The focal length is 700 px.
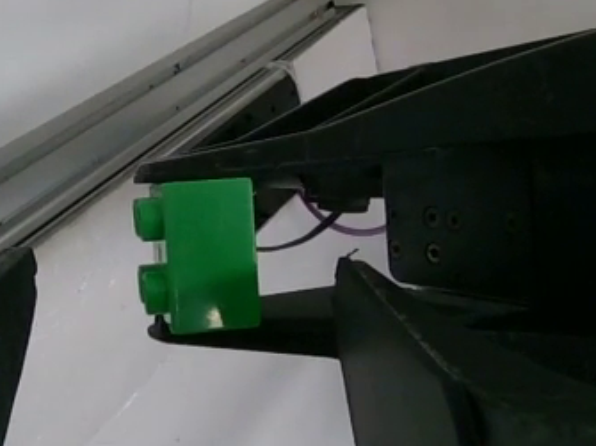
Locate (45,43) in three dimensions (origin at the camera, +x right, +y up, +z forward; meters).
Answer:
(-0.163, 0.116, 0.430)

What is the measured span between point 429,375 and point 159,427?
0.51 metres

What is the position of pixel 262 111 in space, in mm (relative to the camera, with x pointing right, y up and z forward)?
(-34, 103, 641)

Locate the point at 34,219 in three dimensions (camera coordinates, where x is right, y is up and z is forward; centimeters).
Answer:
(-17.2, 0.2, 44.1)

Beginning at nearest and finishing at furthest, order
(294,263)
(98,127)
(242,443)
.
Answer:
1. (98,127)
2. (242,443)
3. (294,263)

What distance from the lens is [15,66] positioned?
41.1cm

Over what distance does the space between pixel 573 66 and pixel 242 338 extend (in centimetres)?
8.8

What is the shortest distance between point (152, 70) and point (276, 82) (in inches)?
6.49

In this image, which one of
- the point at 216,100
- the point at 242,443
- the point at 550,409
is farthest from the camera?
the point at 242,443

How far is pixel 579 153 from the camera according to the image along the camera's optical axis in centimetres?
15.9

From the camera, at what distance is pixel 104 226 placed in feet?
1.57

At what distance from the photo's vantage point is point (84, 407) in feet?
1.56

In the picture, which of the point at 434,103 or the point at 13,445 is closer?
the point at 434,103

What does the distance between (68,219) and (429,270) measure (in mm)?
320

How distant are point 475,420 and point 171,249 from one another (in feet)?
0.28

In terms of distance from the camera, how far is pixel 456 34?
789 millimetres

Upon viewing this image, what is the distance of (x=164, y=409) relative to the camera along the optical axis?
0.56 meters

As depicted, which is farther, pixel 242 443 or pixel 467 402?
pixel 242 443

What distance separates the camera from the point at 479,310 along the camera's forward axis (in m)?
0.17

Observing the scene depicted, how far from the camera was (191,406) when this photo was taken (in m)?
0.59

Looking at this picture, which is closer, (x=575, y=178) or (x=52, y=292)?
(x=575, y=178)

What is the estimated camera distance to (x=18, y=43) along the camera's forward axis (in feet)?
1.35

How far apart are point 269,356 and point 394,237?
0.50 meters
